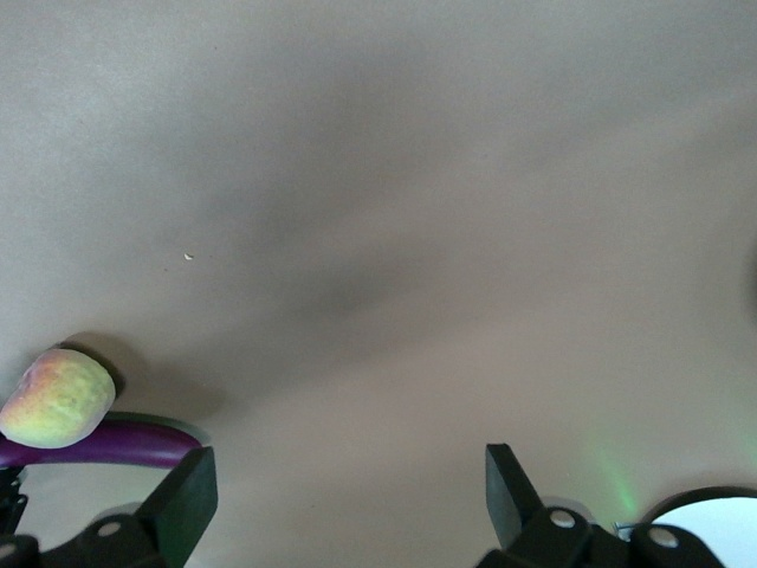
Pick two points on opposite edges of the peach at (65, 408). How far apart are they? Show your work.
Physical size ≈ 6.3 cm
Endpoints: (21, 380), (94, 427)
Apparent size = √((94 - 21)² + (427 - 380)²) = 87 px
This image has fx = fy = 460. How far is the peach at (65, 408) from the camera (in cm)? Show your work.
Depth = focal length × physical size / apparent size = 460 × 6.3 / 87 = 33.3 cm
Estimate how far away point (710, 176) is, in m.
0.270
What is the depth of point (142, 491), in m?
0.525
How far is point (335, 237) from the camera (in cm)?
30.9
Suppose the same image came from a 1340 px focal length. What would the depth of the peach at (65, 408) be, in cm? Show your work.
Depth = focal length × physical size / apparent size = 1340 × 6.3 / 87 = 97.0 cm
